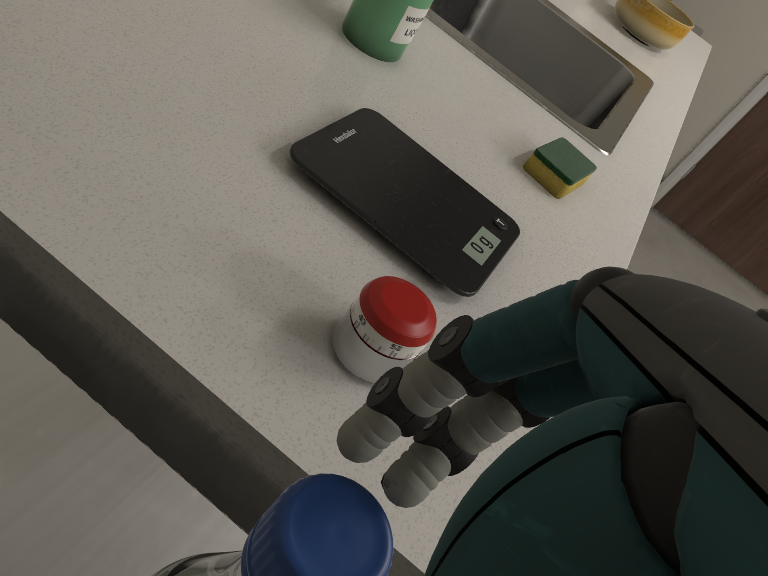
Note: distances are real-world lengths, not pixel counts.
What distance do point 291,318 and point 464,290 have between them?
172mm

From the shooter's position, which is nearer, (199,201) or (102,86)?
(199,201)

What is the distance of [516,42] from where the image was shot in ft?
4.89

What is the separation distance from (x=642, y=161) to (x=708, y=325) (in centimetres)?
109.5

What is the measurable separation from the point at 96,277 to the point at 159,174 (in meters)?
0.13

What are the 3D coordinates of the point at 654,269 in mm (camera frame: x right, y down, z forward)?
(1200, -82, 2984)

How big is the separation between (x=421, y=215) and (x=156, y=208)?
0.25 meters

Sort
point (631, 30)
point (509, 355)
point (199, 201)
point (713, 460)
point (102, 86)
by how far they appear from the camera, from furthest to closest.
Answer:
point (631, 30)
point (102, 86)
point (199, 201)
point (509, 355)
point (713, 460)

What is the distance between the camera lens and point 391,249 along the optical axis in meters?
0.62

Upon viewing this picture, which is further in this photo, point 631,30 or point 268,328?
point 631,30

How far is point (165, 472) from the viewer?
1.292 feet

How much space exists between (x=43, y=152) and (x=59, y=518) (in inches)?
10.91

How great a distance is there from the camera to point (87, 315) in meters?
0.46

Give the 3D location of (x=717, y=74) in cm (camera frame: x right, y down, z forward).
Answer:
(150.5, -96.4, 303.7)

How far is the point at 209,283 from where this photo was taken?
1.609 ft

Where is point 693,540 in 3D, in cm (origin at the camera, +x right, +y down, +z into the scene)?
(2.9, 2.4, 6.4)

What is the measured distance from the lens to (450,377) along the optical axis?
14.7cm

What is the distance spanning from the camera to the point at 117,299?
444mm

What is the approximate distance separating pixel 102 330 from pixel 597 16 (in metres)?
1.50

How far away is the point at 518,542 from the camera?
0.08 meters

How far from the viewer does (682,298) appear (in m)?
0.09

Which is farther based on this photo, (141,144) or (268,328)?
(141,144)

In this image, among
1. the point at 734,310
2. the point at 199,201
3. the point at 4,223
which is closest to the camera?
the point at 734,310
